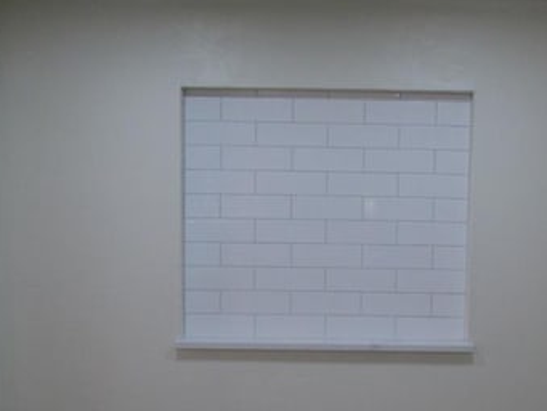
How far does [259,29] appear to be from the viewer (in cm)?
315

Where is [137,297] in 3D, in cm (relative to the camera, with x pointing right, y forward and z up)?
(-61, 321, -42)

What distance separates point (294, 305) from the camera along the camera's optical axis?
3.23 meters

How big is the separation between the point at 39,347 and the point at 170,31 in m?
1.54

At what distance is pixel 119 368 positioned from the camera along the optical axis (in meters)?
3.23

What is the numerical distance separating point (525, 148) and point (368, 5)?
0.94 meters

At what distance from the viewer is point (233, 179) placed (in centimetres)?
326

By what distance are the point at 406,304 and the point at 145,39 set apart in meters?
1.67

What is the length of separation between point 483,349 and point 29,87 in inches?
92.4

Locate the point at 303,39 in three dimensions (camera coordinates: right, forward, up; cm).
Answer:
(14, 314, 73)

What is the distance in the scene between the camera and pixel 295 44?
314 cm

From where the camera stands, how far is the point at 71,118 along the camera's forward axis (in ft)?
10.6

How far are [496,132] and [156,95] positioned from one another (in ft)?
5.01

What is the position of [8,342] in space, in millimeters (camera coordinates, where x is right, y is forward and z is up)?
(-1194, 3269, -629)

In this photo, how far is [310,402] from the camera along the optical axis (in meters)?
3.16

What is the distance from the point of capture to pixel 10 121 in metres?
3.25

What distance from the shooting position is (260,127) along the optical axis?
3245 millimetres

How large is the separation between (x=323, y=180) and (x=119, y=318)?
1.12 meters
